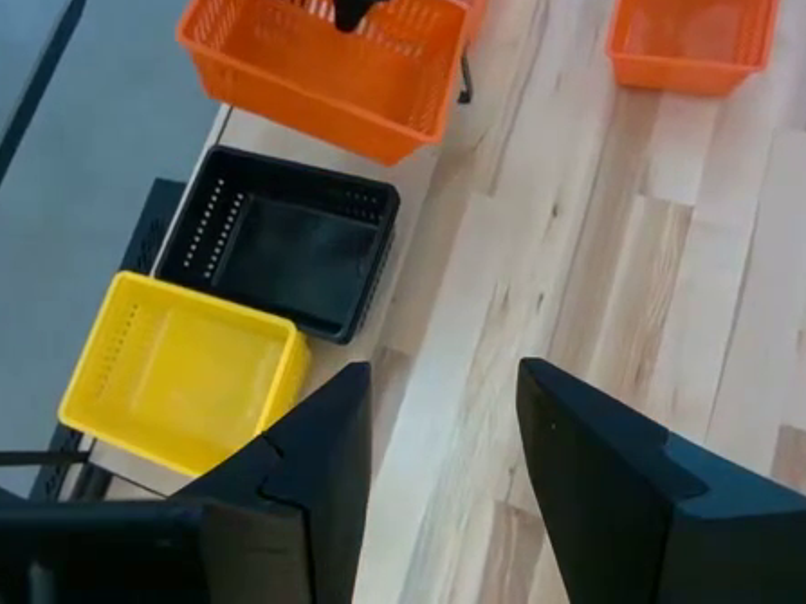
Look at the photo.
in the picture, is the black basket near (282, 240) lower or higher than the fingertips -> The black basket near (282, 240) is higher in the picture.
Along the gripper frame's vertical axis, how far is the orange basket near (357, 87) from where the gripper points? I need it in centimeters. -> You'd move 4.6cm up.
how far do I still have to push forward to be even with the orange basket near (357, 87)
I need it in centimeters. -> 34.8cm in the pointing direction.
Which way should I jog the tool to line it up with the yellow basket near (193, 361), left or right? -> That's left.
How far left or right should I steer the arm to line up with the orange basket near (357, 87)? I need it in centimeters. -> 3.4cm to the left, roughly.
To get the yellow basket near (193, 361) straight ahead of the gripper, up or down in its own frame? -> It's down in the gripper's frame.
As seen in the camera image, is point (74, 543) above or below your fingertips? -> In the camera image, point (74, 543) is below the fingertips.
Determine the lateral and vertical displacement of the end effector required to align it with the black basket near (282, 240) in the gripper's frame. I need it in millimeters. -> You'd move 101mm to the left and 76mm down.
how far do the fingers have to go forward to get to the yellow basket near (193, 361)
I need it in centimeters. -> Looks like 30.9cm.
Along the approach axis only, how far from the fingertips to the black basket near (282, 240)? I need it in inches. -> About 14.7in.
